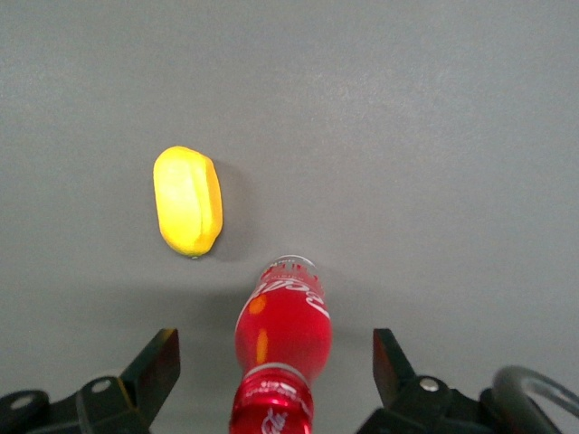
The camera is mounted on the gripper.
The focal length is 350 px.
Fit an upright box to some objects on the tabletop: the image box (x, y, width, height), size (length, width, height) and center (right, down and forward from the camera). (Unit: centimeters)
1. yellow soap bar: [154, 146, 69, 111], [7.5, 4.0, 5.0], [-6.9, -1.1, 25.8] cm

